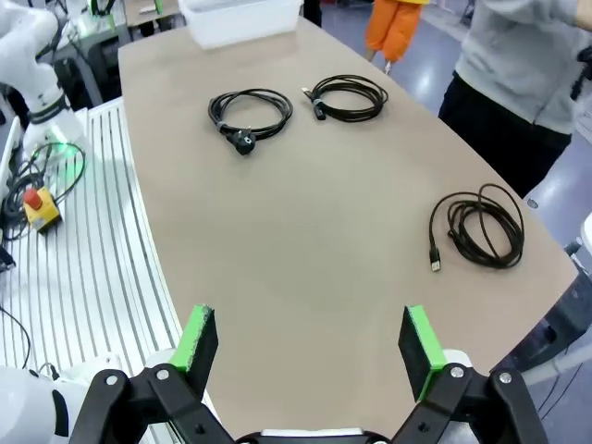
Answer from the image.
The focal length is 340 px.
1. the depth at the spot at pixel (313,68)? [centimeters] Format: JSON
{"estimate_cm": 74.0}
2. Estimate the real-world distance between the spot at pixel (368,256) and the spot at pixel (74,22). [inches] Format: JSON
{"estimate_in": 80.4}
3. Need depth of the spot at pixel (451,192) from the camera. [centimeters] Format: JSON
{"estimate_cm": 52.3}
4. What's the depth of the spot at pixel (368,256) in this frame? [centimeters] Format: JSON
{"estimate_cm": 45.2}
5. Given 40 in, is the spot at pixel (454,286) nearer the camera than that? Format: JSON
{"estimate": true}
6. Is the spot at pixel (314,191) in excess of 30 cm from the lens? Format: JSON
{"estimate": true}
